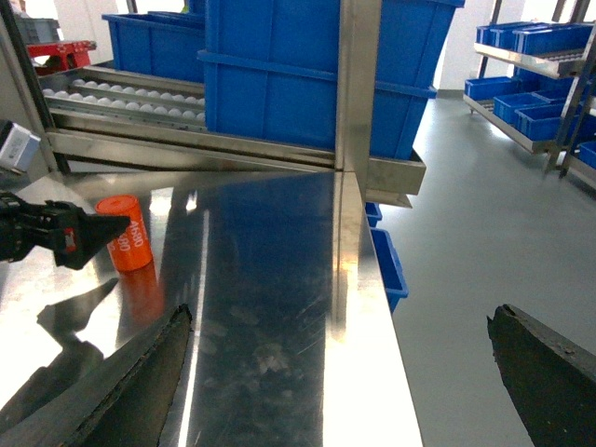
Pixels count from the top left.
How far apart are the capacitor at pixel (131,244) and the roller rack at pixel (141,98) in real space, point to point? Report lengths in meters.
0.755 meters
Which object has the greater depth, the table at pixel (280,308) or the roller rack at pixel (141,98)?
the roller rack
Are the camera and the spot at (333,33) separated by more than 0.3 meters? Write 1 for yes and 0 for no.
1
